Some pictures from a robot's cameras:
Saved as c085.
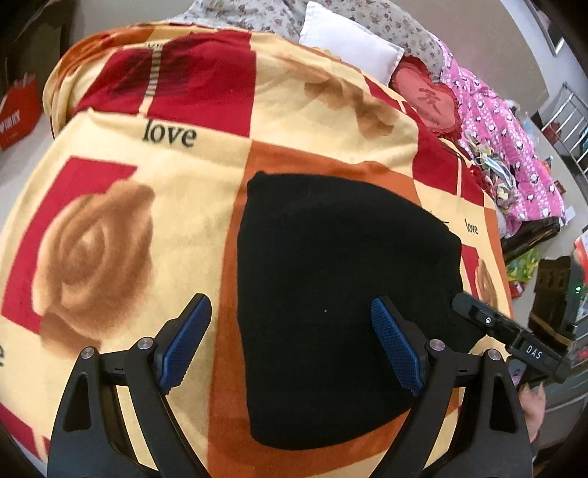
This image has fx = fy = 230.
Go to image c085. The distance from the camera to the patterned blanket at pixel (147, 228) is 13.4 cm.
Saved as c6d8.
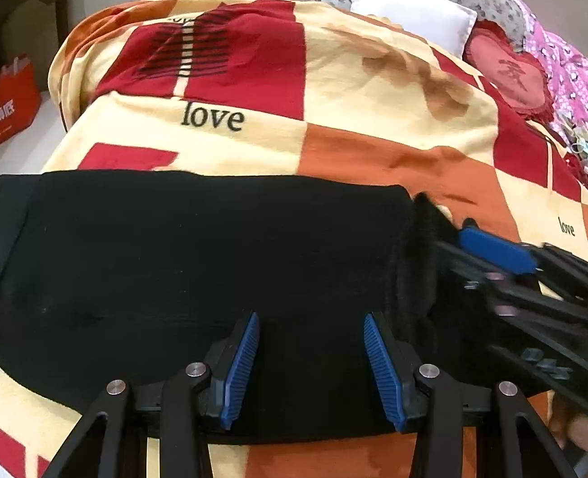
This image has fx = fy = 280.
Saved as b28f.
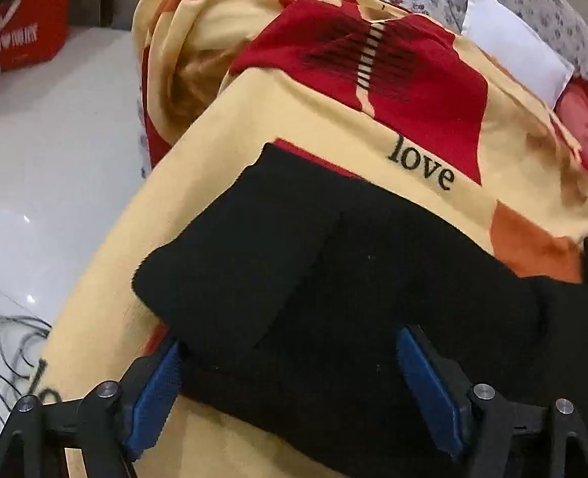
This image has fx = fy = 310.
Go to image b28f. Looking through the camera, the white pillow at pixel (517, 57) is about 53.8 cm away.
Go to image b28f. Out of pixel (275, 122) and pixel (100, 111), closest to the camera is pixel (275, 122).
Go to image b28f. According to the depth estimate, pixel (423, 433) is 10.2 cm from the camera.
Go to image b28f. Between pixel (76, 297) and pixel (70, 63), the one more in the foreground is pixel (76, 297).
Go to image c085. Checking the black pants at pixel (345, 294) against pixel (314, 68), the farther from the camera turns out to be pixel (314, 68).
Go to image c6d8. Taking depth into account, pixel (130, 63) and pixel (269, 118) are 19.4 cm apart.
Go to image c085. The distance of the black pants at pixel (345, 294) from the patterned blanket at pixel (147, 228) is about 13.6 cm.
